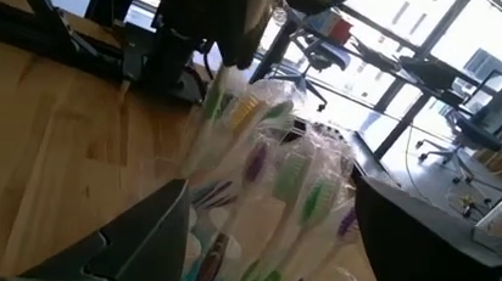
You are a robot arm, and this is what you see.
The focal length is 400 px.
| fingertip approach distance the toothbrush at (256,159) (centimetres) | 11.6 |
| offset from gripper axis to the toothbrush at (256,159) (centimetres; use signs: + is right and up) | [-0.2, -4.7] |
